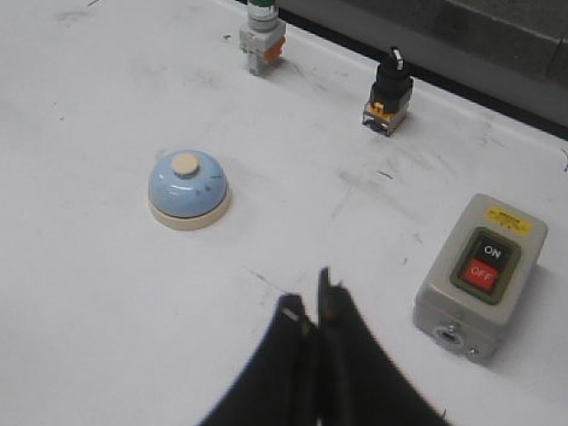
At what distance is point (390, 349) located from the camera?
15.78 inches

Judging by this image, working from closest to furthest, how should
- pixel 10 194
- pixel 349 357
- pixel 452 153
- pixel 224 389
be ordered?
1. pixel 349 357
2. pixel 224 389
3. pixel 10 194
4. pixel 452 153

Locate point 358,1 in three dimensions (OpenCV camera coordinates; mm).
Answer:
(70, -198, 546)

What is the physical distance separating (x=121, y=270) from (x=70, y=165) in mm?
114

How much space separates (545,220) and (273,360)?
0.436m

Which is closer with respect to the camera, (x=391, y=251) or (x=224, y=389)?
(x=224, y=389)

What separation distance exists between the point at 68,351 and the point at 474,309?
0.257 m

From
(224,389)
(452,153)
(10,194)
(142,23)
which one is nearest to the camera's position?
(224,389)

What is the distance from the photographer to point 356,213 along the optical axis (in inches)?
18.52

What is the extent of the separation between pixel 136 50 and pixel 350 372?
556 mm

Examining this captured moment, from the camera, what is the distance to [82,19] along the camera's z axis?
0.612m

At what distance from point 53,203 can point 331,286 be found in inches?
8.74

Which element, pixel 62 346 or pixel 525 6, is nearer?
pixel 62 346

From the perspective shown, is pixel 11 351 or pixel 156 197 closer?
pixel 11 351

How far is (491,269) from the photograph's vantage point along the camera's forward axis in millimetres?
377

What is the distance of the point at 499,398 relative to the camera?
0.383 m

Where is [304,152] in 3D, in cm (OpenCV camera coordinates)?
(1.8, -5.2, 50.9)

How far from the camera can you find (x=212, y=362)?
1.286ft

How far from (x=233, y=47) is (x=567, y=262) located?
1.197 ft

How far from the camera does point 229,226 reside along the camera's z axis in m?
0.459

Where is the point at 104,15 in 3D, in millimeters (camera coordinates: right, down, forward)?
(-187, -206, 618)

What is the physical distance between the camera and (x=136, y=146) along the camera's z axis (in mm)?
506

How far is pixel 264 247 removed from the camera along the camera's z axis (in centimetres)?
44.7
